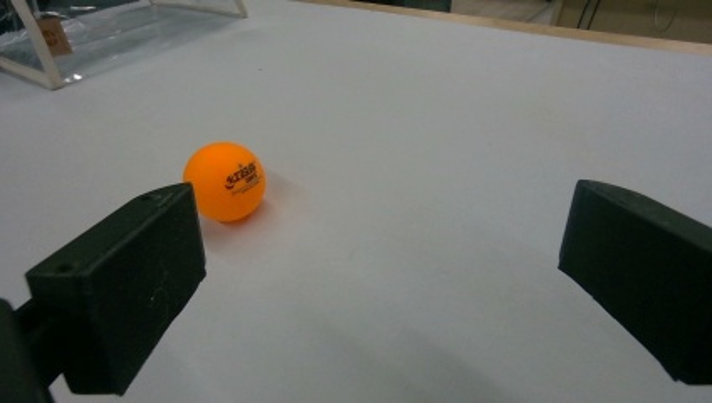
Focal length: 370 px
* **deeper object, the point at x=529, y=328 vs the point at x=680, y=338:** point at x=529, y=328
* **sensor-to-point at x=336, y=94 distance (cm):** 28.8
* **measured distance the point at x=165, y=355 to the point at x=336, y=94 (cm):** 21.5
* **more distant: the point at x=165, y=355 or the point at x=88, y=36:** point at x=88, y=36
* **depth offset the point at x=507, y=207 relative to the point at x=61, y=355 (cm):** 12.4
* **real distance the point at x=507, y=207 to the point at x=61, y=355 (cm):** 17.6
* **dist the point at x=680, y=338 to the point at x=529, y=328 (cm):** 7.8
